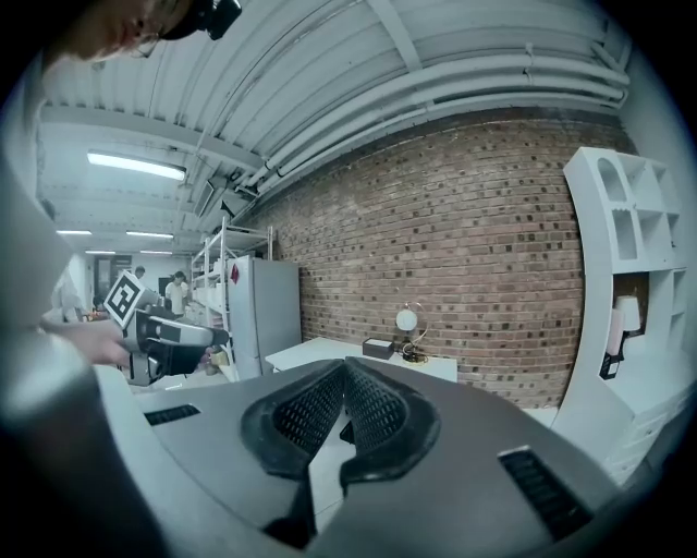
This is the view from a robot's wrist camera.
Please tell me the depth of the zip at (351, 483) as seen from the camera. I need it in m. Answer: This image doesn't seem to have a zip in it.
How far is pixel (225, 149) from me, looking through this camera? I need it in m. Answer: About 1.3 m
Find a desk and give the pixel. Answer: (327, 352)
